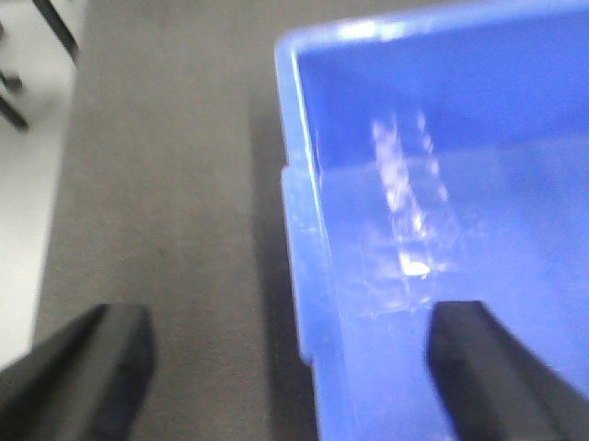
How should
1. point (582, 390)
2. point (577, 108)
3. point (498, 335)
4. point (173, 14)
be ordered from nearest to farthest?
point (498, 335) < point (582, 390) < point (577, 108) < point (173, 14)

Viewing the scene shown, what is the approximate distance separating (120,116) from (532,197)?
44.1 cm

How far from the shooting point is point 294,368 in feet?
1.18

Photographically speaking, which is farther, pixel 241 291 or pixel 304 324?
pixel 241 291

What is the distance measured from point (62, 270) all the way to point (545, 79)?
453 millimetres

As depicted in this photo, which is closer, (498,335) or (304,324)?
(498,335)

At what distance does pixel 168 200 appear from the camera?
1.508 ft

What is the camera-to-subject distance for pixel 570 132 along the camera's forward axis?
1.416 ft

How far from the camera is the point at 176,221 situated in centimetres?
44.6

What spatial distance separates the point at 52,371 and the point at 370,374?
0.31 metres

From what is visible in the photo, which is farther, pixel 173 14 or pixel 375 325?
pixel 173 14

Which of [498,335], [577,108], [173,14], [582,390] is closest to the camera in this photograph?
[498,335]

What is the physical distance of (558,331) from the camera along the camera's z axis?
0.35 m

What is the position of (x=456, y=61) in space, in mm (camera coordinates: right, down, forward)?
(129, -105, 343)

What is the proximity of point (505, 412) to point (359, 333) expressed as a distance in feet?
1.00

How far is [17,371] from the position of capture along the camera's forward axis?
0.08 meters

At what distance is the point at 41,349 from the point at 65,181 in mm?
443

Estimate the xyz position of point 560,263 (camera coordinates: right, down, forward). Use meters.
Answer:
(0.231, 0.052, 0.383)

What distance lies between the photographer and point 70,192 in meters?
0.48

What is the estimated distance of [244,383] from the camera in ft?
1.18

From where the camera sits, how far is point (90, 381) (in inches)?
3.19

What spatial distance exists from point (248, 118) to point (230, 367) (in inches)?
10.36

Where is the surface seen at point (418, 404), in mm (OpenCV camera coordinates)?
(98, 149, 334)
